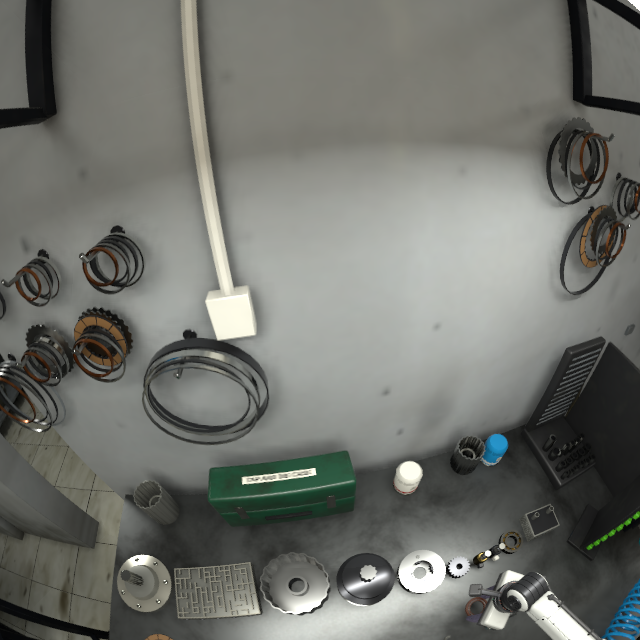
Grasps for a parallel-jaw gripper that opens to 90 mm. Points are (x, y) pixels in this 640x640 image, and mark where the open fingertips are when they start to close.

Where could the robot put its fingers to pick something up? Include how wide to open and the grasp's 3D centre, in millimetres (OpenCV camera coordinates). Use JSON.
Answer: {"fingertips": [[403, 555], [417, 570]], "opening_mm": 57, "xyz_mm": [232, 626, 625]}

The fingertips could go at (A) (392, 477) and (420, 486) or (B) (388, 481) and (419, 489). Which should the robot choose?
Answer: A

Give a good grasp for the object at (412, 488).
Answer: [[393, 472], [422, 480]]

